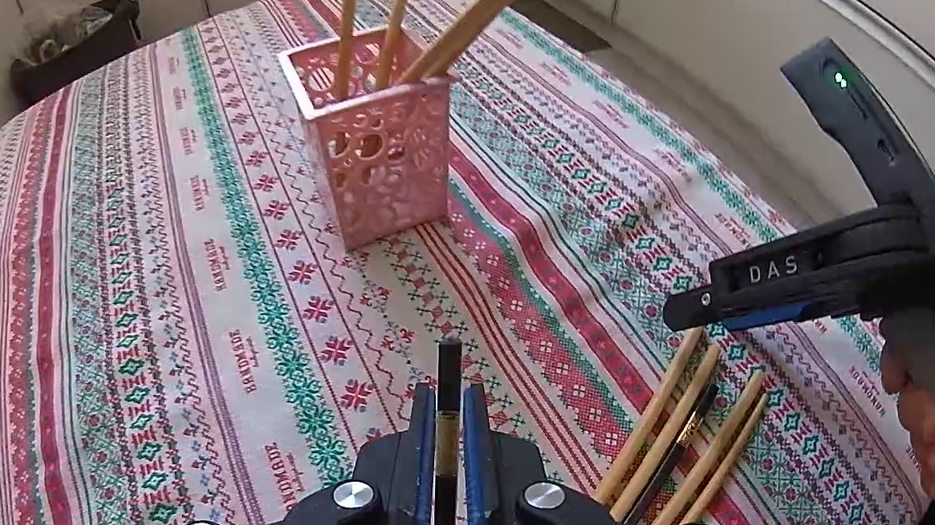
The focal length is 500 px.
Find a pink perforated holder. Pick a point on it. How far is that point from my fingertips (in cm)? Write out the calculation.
Where the fingertips would meet: at (451, 408), depth ≈ 13.1 cm
Pink perforated holder: at (379, 147), depth ≈ 23.4 cm
Ahead = object depth − fingertip depth = 23.4 − 13.1 = 10.3 cm
Right of the fingertips ≈ -3.6 cm
Down from the fingertips ≈ -9.9 cm
Total distance = √(ahead² + right² + down²) = √(10.3² + (-3.6)² + (-9.9)²) = 14.7 cm
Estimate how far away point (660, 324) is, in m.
0.256
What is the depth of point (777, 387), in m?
0.231
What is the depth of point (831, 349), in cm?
24.2
